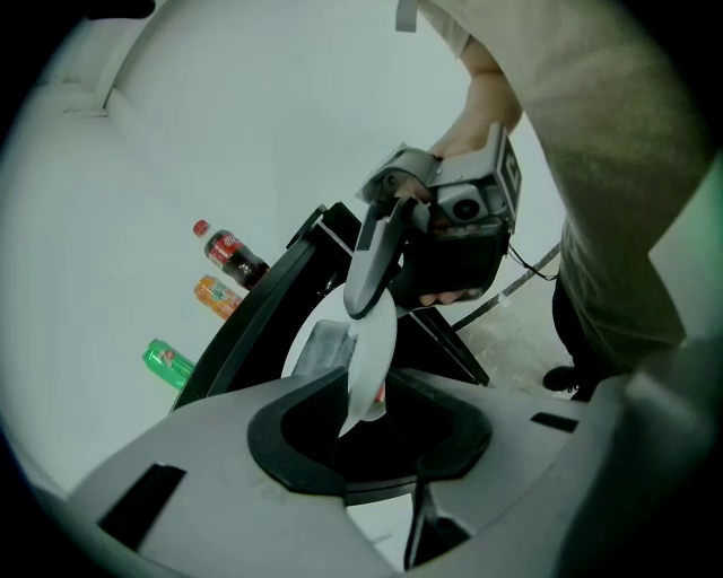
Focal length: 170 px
**Give me the range from the camera to point [490, 314].**
939 millimetres

**What's the extra depth of point [478, 374] beyond point [333, 307]?**
454 millimetres

**Straight-line distance, point [478, 374] to point [214, 210]?**
1319 millimetres

**How far does the camera sit from point [214, 210]?**
526 millimetres

**Estimate the camera's range to point [479, 329].**
937 millimetres

**what's the real distance point [262, 317] to point [247, 348]**
35 millimetres

